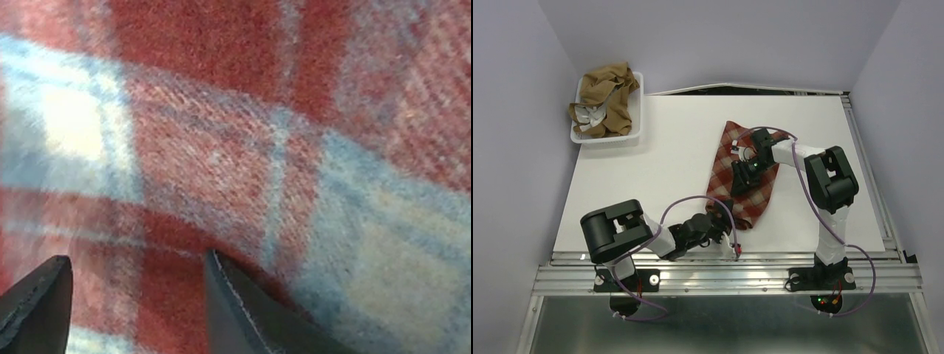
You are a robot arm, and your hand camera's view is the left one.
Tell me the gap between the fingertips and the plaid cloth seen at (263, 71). Measured at the fingertips, my distance to the plaid cloth seen at (263, 71) is 6.6 cm.
